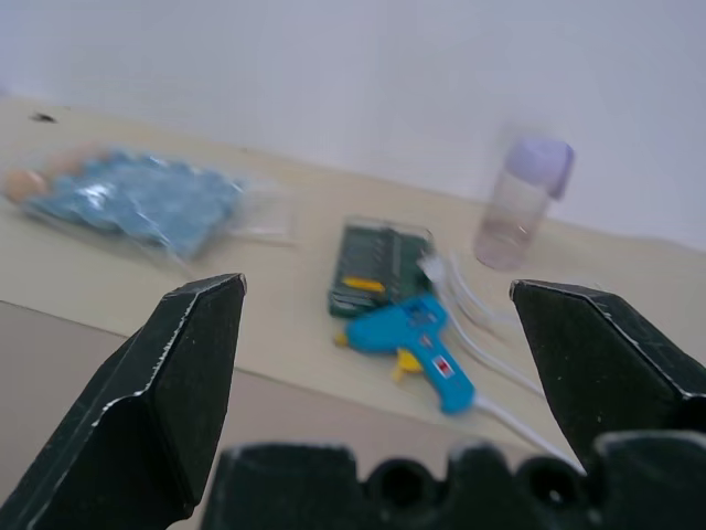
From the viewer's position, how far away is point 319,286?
479 millimetres

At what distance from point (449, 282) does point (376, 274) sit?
9.1 cm

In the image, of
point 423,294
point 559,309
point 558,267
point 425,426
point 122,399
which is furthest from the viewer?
point 558,267

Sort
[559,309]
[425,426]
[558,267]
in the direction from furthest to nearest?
[558,267], [425,426], [559,309]

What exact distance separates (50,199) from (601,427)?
0.575 meters

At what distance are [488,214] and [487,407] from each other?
248 millimetres

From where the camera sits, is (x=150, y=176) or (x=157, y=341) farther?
(x=150, y=176)

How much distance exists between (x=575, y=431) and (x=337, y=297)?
362 mm

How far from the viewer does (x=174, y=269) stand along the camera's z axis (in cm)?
46.8

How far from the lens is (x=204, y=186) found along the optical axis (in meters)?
0.528

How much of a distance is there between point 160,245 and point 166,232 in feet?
0.129

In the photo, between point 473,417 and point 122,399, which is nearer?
point 122,399

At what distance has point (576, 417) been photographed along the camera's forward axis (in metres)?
0.079

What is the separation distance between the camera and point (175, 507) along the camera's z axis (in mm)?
67

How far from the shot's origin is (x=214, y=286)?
0.084m

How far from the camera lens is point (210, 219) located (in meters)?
0.483

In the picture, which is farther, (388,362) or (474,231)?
(474,231)

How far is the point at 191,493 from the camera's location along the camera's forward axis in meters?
0.066

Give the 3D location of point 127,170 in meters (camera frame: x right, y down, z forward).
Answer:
(-0.273, -0.112, 0.530)

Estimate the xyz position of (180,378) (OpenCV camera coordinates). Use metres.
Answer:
(-0.026, 0.017, 0.065)

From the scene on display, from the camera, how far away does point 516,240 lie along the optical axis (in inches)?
20.25

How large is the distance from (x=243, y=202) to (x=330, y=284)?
0.151m

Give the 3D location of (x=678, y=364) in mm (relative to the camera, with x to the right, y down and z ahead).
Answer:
(47, 15, 62)
